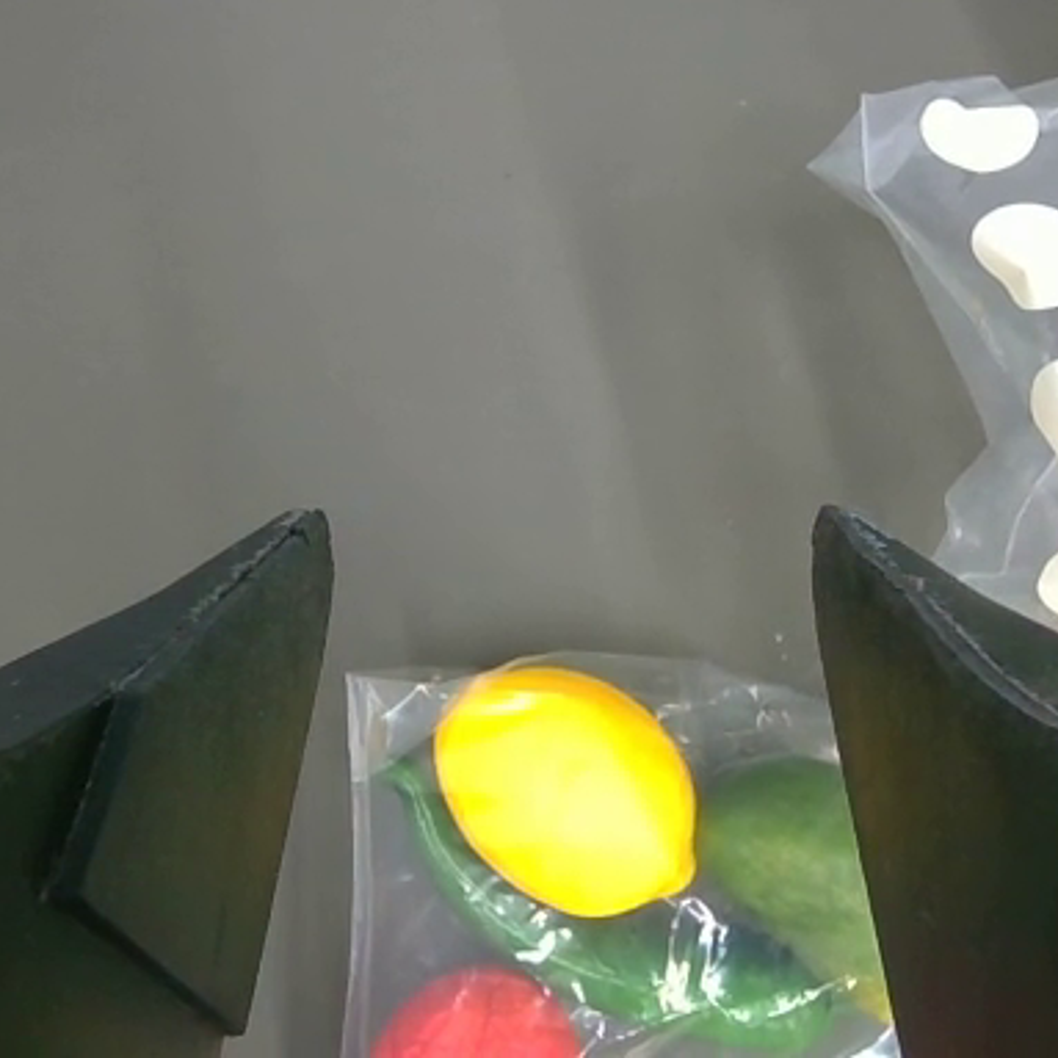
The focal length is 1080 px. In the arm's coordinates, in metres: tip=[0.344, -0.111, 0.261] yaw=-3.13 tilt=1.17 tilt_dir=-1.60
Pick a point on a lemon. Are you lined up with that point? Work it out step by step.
Lemon: at (562, 788)
Going straight down, the gripper lands at: (505, 649)
Error right in the picture ≈ 0.015 m
Error up in the picture ≈ -0.043 m
Picture right, in the arm's axes = (cos(yaw), sin(yaw)) = (cos(-3.13), sin(-3.13)) = (-1.000, -0.012)
Picture up, in the arm's axes = (-sin(yaw), cos(yaw)) = (0.012, -1.000)
Move = error right × picture right + error up × picture up = 0.015 × (-1.000, -0.012) + (-0.043) × (0.012, -1.000) = (-0.016, 0.043) m
Goal = tip + move = (0.344, -0.111) + (-0.016, 0.043) = (0.328, -0.068) m
Distance to move = √((-0.016)² + 0.043²) = 0.046 m
Lined up (within 0.02 m)? 0.046 ≥ 0.02, so no
